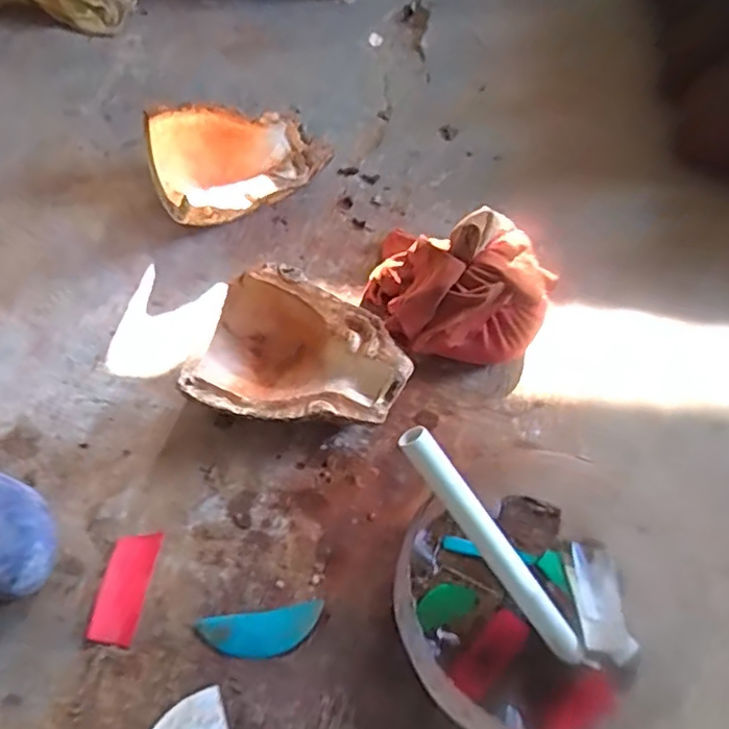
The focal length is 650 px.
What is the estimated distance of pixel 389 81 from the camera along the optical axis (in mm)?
1070

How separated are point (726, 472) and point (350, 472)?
0.394m

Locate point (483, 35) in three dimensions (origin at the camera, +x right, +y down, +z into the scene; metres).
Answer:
(0.208, -0.577, 1.159)

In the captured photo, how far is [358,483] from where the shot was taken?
697 millimetres

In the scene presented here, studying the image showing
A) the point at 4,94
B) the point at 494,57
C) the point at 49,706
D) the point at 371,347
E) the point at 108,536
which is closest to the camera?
the point at 49,706

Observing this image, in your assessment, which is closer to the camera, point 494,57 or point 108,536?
point 108,536

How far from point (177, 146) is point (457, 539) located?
63.3 cm

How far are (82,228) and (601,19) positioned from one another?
87.4 centimetres

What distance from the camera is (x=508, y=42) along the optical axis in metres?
1.140

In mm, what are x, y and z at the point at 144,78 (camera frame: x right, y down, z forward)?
(-351, -455, 1023)

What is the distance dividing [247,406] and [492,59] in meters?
0.833

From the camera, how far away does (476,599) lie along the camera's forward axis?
0.614m

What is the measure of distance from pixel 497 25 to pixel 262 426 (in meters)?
0.853

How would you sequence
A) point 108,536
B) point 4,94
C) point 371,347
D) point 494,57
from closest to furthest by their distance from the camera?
1. point 108,536
2. point 371,347
3. point 4,94
4. point 494,57

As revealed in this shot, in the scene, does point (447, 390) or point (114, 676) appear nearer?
point (114, 676)

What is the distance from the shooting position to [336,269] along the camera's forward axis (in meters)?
0.856

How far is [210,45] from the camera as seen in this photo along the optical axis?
107.9cm

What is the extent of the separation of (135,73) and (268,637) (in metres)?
0.886

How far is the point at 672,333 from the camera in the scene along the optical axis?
0.842m

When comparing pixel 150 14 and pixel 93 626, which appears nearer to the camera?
pixel 93 626

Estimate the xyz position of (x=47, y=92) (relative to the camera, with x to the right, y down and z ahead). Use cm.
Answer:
(-51.1, -43.8, 102.4)

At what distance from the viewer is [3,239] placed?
0.866 m

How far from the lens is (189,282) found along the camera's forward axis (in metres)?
0.834
